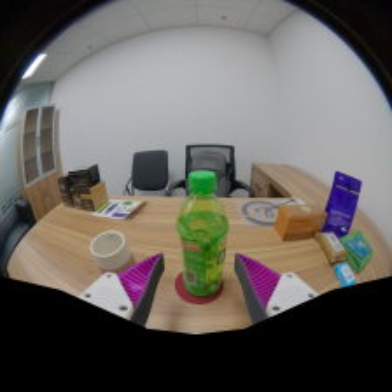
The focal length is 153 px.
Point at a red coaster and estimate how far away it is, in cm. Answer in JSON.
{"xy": [198, 300], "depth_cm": 21.5}
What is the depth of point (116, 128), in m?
1.434
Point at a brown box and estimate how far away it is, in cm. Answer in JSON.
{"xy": [298, 221], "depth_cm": 32.0}
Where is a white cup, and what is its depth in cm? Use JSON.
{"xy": [111, 247], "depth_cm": 26.9}
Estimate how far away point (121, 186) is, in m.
1.701
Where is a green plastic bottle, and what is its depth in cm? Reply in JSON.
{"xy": [202, 233], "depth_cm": 15.1}
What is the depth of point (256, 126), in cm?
139.4
